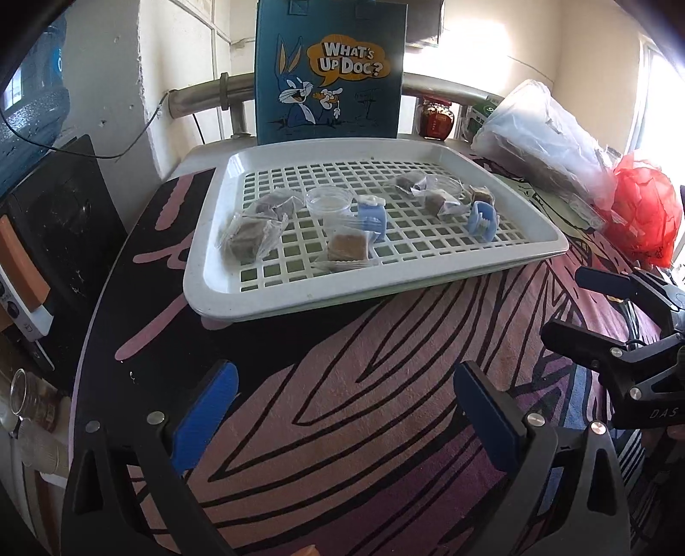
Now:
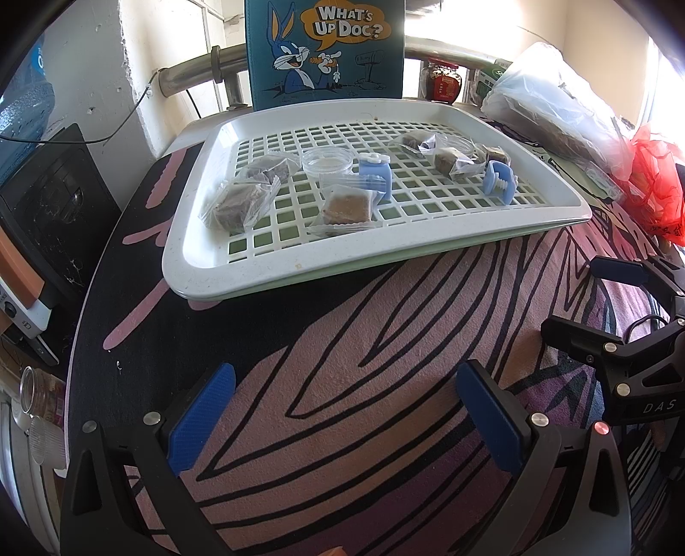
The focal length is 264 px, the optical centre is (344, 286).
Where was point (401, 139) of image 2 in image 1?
[395, 181]
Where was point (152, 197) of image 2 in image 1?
[161, 220]
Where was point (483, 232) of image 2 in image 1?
[466, 268]
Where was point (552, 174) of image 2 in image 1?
[534, 211]
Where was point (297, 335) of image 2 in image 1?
[302, 355]
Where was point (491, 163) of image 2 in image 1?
[476, 203]
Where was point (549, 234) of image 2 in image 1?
[529, 267]
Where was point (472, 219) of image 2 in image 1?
[456, 257]
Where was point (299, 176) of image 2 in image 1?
[303, 213]
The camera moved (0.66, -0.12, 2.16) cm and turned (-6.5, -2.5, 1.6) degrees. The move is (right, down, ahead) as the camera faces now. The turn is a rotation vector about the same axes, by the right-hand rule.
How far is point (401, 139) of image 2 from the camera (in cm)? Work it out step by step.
Same point in image 1: (395, 181)
Lens distortion: too large to triangulate
Depth ≈ 20.7 cm
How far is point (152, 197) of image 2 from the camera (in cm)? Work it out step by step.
Same point in image 1: (161, 220)
Lens distortion: too large to triangulate
Depth ≈ 20.5 cm
